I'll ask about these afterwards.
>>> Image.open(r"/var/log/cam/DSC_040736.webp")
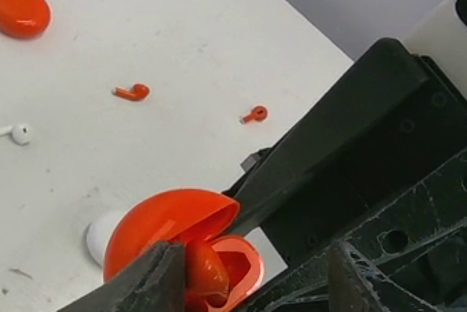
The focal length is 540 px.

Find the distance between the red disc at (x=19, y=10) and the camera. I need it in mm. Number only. 453
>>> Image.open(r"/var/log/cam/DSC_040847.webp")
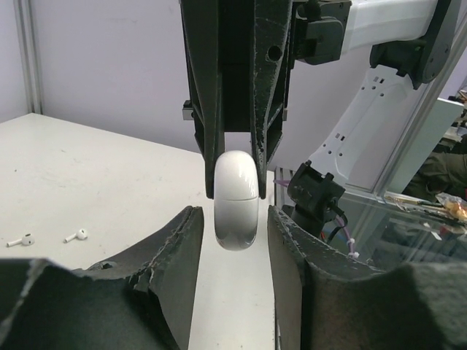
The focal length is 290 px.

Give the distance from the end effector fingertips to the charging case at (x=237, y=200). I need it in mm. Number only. 28
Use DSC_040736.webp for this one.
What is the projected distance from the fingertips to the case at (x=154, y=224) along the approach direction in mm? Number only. 8
